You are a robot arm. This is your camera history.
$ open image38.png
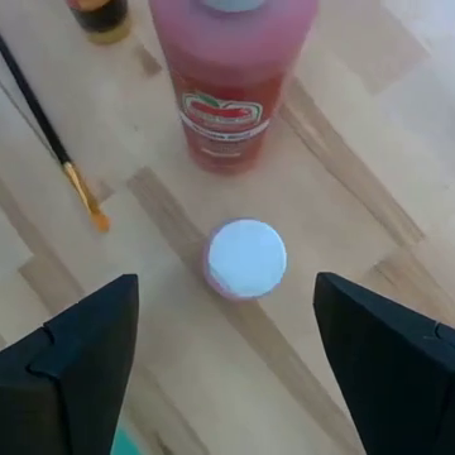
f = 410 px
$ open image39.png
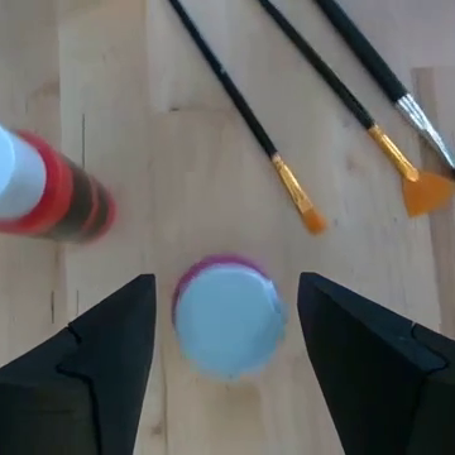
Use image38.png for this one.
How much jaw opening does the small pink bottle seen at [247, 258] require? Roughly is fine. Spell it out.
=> Three centimetres
